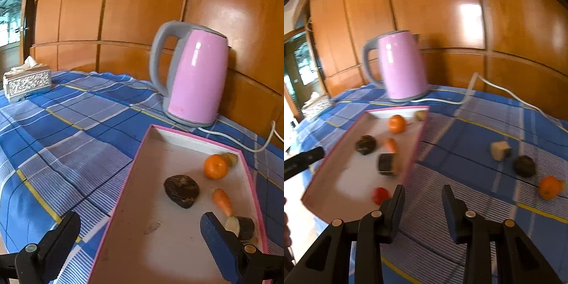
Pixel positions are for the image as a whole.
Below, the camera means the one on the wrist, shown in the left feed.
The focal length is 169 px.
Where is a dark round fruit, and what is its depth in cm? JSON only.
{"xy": [181, 190], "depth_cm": 20.5}
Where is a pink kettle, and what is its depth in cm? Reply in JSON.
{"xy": [196, 79], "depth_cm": 31.9}
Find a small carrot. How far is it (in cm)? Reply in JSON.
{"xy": [222, 200], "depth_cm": 21.1}
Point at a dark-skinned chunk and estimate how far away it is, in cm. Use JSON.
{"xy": [241, 226], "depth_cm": 16.0}
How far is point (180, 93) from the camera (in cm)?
35.2
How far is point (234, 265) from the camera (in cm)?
5.8
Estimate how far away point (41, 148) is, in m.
0.27
